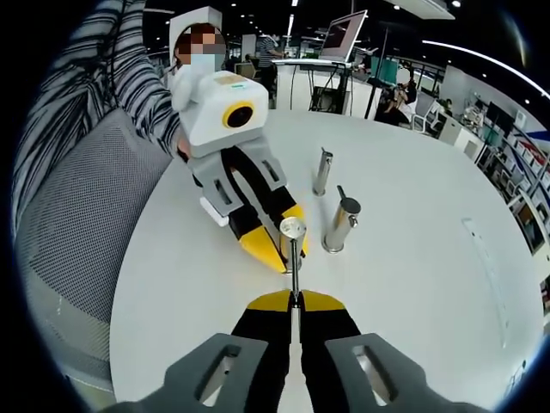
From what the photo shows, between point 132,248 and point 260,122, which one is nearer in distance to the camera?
point 260,122

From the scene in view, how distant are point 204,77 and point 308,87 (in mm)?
2013

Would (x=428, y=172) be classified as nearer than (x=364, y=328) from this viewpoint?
No

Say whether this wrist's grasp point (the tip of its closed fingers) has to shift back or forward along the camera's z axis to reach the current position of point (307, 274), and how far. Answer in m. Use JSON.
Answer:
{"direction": "forward", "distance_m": 0.049}

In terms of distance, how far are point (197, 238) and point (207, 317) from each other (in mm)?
93

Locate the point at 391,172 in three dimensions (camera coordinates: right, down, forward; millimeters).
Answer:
(209, -76, 314)

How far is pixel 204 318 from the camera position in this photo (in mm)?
136

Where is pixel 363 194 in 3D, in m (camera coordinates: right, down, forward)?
(0.118, -0.026, 0.262)

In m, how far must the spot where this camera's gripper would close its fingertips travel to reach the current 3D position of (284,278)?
0.05

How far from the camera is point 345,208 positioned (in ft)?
0.49

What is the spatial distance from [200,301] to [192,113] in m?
0.17

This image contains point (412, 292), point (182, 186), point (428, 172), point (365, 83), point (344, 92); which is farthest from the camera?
point (365, 83)

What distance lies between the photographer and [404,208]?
0.25 m

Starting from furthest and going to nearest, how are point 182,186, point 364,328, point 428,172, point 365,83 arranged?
1. point 365,83
2. point 428,172
3. point 182,186
4. point 364,328

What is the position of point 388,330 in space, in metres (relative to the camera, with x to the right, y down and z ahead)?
(0.102, 0.120, 0.132)

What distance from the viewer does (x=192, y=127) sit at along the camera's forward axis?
114mm

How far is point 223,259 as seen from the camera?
0.18 meters

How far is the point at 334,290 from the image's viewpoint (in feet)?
0.54

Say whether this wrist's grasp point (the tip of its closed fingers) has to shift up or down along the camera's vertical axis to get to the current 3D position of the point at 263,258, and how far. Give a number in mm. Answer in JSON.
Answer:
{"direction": "up", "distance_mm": 22}

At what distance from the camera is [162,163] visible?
0.961 ft

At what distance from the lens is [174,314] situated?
0.13 metres

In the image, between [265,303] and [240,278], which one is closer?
[265,303]

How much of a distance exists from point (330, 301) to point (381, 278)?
4.58 inches

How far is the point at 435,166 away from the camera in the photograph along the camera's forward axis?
1.221 feet

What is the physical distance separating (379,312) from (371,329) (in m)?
0.02

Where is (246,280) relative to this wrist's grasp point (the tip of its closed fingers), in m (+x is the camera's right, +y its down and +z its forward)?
(-0.043, 0.006, 0.042)
